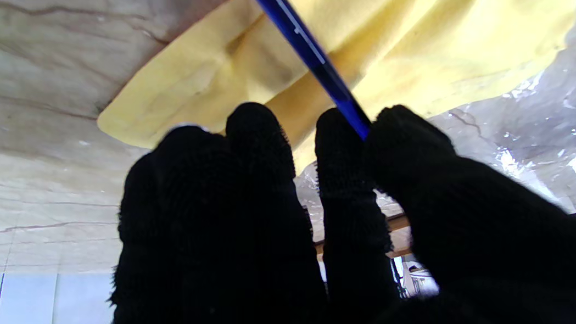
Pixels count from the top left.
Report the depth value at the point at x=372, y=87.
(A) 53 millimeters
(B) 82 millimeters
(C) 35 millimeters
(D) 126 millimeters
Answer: (D) 126 millimeters
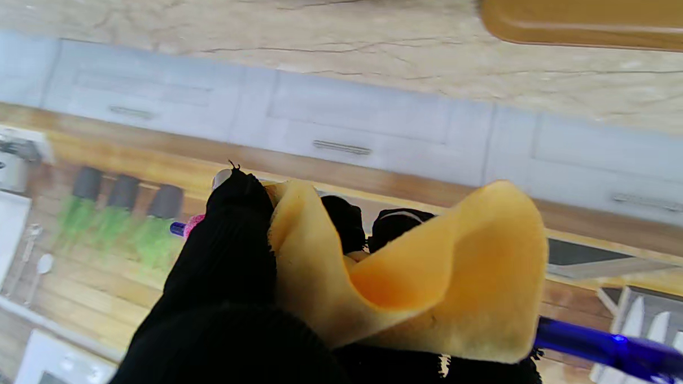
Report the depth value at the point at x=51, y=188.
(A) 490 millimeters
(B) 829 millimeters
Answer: (A) 490 millimeters
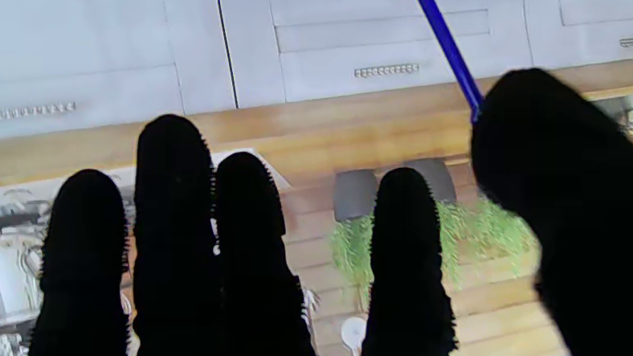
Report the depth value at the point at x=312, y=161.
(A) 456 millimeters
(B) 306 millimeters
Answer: (A) 456 millimeters
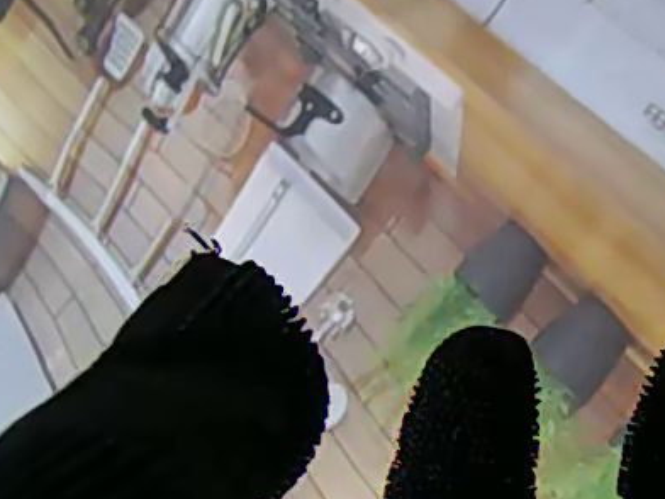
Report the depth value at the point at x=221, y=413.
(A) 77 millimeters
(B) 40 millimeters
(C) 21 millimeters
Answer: (A) 77 millimeters
